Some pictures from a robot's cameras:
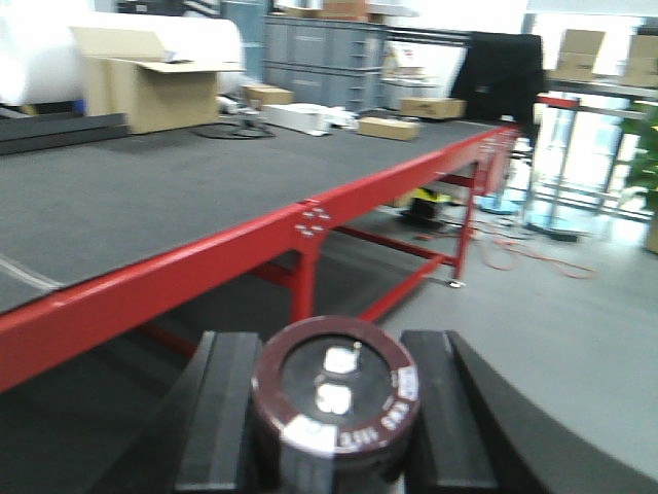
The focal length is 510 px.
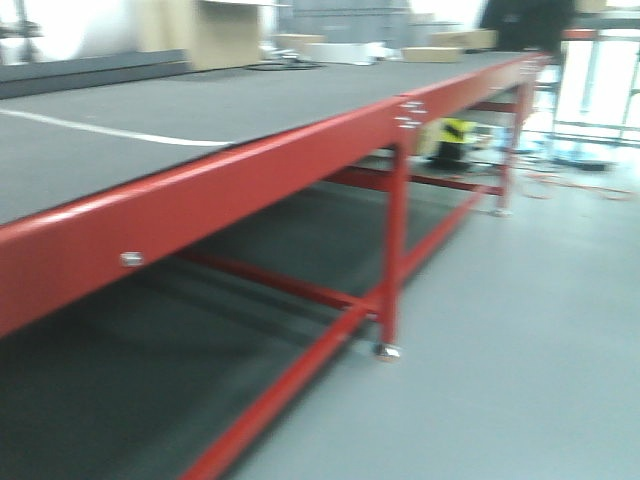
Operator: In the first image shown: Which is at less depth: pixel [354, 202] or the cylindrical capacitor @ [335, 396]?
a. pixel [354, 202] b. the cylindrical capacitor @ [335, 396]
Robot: b.
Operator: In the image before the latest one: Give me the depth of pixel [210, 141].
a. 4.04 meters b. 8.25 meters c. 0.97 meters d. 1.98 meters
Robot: d.
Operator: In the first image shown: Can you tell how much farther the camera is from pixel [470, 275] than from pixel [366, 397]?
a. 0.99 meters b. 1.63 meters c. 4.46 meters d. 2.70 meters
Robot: d.
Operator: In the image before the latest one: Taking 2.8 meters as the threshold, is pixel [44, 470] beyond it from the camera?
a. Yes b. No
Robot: b.
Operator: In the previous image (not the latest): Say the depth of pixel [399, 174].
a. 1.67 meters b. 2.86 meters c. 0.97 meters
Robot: a.
